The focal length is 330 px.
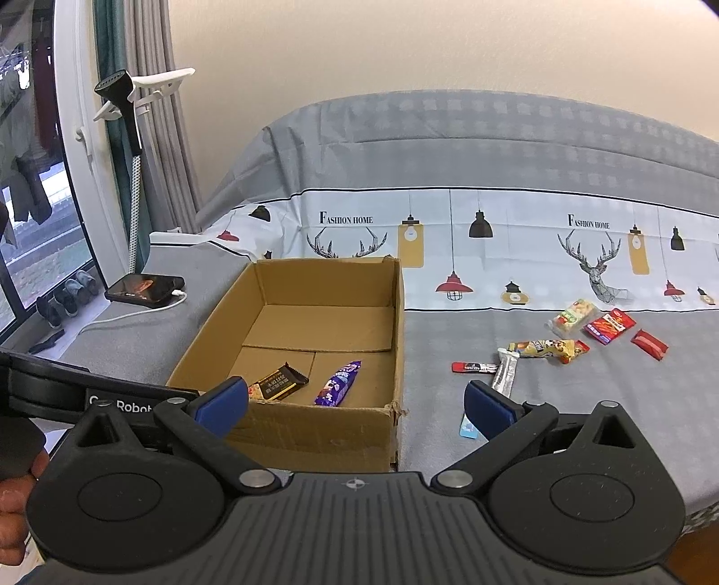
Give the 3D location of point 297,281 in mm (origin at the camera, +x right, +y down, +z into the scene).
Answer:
(-116, -41, 649)

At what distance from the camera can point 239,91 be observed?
0.92m

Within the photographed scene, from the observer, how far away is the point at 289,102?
3.016ft

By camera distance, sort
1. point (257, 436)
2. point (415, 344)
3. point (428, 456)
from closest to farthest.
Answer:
point (257, 436)
point (428, 456)
point (415, 344)

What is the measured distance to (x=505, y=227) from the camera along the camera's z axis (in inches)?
28.56

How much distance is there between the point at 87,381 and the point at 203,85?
1225 millimetres

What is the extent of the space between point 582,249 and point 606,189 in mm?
188

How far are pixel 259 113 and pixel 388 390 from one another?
0.97 meters

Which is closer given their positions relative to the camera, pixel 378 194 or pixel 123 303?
pixel 123 303

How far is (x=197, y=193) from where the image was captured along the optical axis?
1145mm

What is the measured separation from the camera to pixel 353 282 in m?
0.63

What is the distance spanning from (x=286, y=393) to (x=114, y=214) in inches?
41.09

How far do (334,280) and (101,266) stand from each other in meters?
1.00

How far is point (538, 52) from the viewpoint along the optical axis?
66.9 centimetres

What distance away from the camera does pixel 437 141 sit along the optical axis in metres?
0.74

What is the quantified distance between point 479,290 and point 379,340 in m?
0.28

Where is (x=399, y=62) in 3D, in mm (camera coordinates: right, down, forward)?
(122, -696, 791)

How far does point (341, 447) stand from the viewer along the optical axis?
355 millimetres

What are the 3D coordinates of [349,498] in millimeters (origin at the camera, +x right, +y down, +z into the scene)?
(-1, 34, 52)

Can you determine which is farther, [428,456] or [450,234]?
[450,234]

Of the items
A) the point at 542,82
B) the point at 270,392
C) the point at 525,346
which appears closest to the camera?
the point at 270,392

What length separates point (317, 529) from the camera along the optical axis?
4.4cm

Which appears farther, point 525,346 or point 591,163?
point 591,163
